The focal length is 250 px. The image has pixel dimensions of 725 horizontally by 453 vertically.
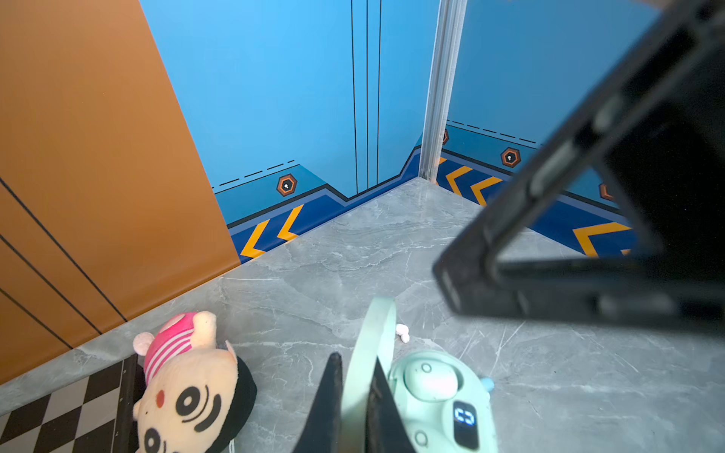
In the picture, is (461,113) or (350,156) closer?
(350,156)

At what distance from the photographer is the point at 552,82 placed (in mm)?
504

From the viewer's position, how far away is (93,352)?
1.260ft

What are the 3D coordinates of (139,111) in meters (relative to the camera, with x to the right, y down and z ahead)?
(-0.288, -0.139, 0.343)

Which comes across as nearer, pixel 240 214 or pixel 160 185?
pixel 160 185

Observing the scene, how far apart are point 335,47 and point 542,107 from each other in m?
0.441

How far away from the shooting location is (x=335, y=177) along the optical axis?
60.7cm

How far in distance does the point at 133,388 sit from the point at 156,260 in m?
0.195

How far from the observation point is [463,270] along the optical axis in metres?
0.066

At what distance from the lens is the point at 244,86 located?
410mm

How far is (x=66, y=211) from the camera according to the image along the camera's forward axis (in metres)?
0.340

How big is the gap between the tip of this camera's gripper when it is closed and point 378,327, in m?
0.017

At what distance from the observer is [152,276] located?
1.455 ft

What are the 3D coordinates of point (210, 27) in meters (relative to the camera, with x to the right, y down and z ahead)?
(-0.198, -0.252, 0.353)

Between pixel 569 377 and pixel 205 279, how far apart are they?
0.612m

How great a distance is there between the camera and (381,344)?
0.312 ft

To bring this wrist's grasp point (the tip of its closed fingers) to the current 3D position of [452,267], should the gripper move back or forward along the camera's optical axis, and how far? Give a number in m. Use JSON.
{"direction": "back", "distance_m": 0.027}

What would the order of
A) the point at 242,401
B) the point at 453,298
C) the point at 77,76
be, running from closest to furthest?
1. the point at 453,298
2. the point at 242,401
3. the point at 77,76

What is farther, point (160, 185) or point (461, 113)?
point (461, 113)

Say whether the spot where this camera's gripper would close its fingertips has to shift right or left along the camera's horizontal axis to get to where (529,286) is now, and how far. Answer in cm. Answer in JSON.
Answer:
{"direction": "right", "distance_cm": 4.2}

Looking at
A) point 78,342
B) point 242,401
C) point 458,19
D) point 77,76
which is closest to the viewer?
point 242,401

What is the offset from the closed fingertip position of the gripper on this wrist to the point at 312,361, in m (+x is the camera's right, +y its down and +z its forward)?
(-0.057, 0.136, 0.269)

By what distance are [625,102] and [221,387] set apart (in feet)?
1.096

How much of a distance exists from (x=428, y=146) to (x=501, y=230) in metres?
0.754

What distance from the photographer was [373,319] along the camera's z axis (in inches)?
3.94

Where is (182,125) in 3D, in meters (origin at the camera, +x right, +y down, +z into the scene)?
(-0.255, -0.134, 0.379)

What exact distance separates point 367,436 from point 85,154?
0.456 metres
